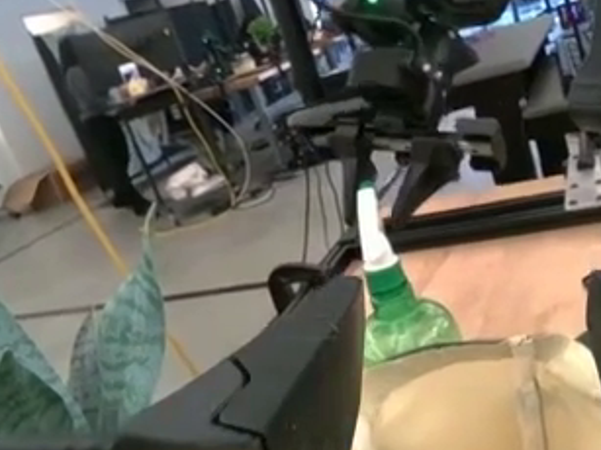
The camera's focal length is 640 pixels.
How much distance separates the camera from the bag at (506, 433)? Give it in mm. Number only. 302
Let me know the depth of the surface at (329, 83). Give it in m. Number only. 1.200
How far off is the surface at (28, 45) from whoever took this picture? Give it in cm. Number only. 545.5
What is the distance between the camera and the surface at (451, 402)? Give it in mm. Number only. 302
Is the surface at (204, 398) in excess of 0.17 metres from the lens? No
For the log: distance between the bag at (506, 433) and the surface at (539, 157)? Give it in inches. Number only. 33.3
